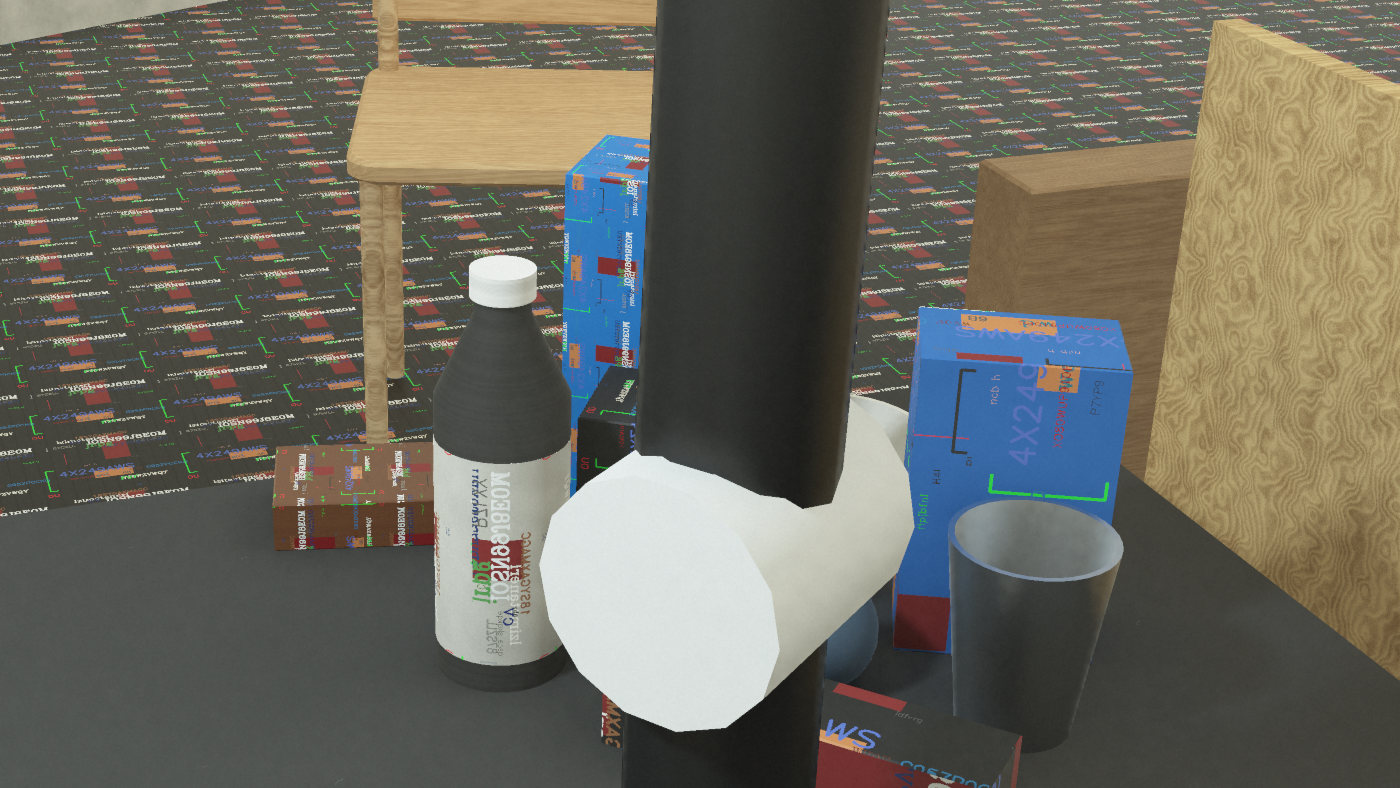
Distance of point [436, 572] from the lens? I need it in inches.
Answer:
Roughly 38 inches from the viewpoint.
Relative to the camera, is point [179, 370] farther off than point [156, 626]? Write 1 for yes and 0 for no.
Answer:
1
From where this photo was taken, how far away is the cup seen at [1027, 619]? I need it in inches.
Answer:
Approximately 35 inches.
Based on this photo, what's the distance between the cup seen at [1027, 619] and the bottle seen at [498, 486]? I need it in inches.
Answer:
roughly 9 inches
Report the depth value at the bottle seen at [498, 486]. I need it in inches.
Answer:
Depth: 36 inches.
I'd like the distance from the camera to the box seen at [1002, 436]. I need it in inches.
Answer:
It's about 38 inches away.
Calculate the distance from point [156, 626] to point [560, 210]. I need it in inches.
Answer:
About 106 inches.
